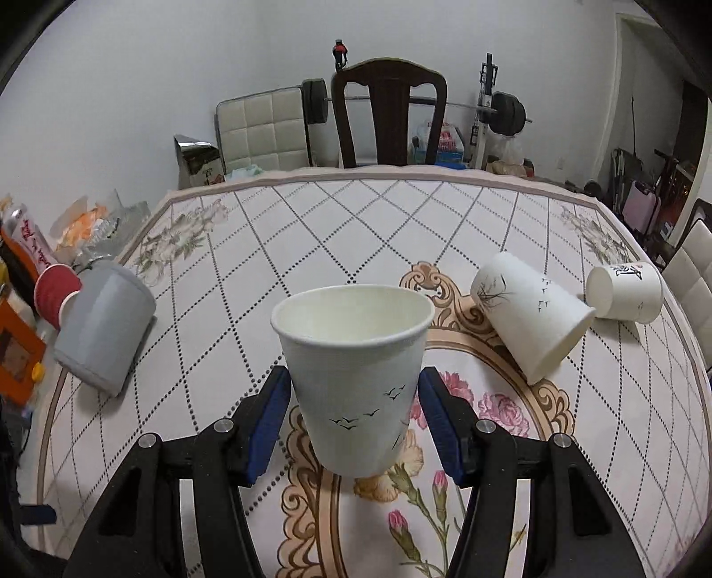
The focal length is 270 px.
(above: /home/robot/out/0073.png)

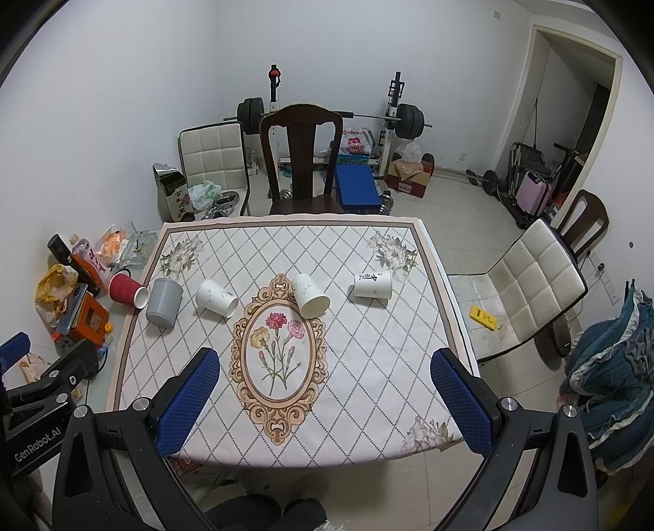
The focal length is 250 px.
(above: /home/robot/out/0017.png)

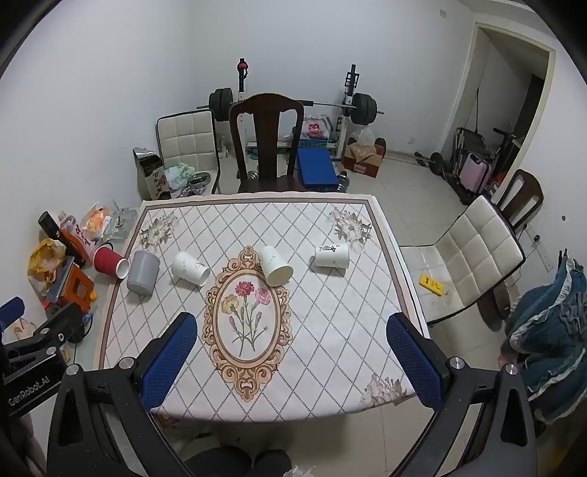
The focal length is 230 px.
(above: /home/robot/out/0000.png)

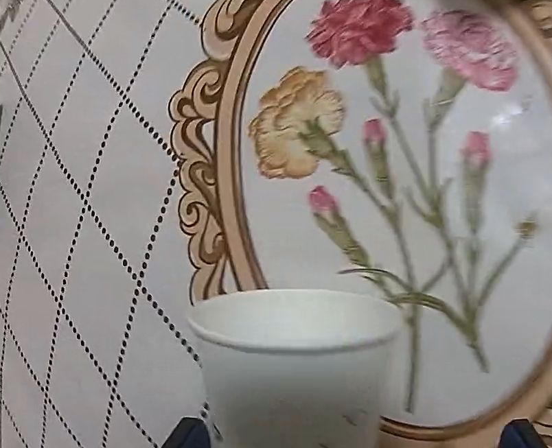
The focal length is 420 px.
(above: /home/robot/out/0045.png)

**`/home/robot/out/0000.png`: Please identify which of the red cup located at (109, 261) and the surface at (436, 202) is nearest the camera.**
In the depth comparison of the red cup located at (109, 261) and the surface at (436, 202), the closer one is the red cup located at (109, 261).

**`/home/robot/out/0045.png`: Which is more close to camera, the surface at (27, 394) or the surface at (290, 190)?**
Between the surface at (290, 190) and the surface at (27, 394), the nearer to the camera turns out to be the surface at (290, 190).

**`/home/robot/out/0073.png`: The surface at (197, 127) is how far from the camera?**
The surface at (197, 127) lies at roughly 79.1cm from the camera.

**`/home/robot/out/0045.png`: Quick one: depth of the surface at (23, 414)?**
The surface at (23, 414) has a depth from the camera of 24.4cm.

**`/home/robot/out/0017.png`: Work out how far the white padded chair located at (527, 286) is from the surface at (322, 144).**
As the crow flies, the white padded chair located at (527, 286) to the surface at (322, 144) is 209.5cm.

